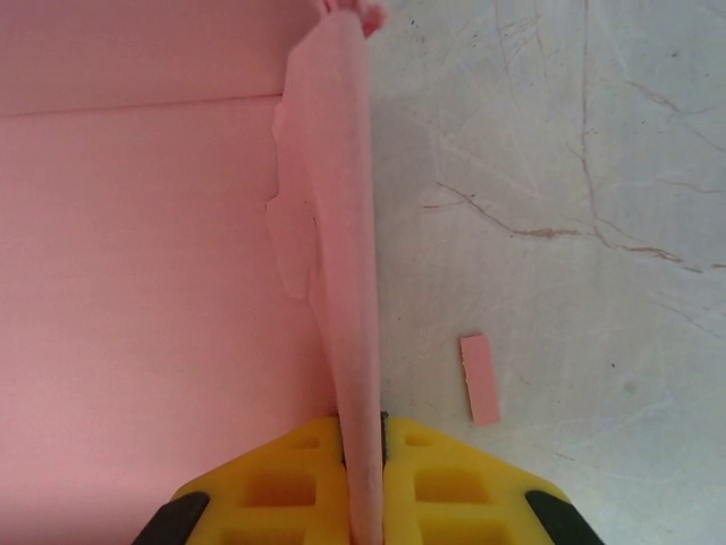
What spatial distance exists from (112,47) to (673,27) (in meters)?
0.10

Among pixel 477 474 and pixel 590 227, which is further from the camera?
pixel 590 227

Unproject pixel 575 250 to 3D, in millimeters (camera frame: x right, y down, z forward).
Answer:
(43, -5, 88)

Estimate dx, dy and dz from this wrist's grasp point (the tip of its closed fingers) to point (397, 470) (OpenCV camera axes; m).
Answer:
(0.005, -0.005, -0.026)

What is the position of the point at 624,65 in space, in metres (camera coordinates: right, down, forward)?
(0.049, -0.038, 0.080)

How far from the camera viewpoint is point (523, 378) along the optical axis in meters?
0.09

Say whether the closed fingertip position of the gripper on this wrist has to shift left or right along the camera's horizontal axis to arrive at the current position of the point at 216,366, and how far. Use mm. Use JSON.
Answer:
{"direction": "left", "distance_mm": 30}

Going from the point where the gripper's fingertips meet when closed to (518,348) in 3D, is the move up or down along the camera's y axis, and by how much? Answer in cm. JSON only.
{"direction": "up", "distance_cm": 2.0}

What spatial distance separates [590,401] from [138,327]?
9.6cm

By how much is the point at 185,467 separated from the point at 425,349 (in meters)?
0.06

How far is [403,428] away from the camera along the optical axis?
8.2 centimetres

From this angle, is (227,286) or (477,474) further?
(227,286)

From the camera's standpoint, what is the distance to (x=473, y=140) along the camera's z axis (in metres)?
0.08

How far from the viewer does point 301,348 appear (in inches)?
3.54

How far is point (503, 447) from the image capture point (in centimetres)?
9.8

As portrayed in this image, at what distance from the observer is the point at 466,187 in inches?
3.32

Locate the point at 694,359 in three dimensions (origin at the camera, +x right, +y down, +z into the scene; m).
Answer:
(0.072, 0.018, 0.094)

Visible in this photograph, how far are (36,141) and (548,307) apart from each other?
103 millimetres

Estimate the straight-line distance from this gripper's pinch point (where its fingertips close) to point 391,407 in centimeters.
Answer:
0.9

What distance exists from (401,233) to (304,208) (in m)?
0.02

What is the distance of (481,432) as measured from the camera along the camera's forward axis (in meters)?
0.10

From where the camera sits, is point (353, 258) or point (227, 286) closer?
point (353, 258)

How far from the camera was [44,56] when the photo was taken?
0.08 m

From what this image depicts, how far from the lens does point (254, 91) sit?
0.08 m

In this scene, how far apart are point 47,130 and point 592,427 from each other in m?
0.12
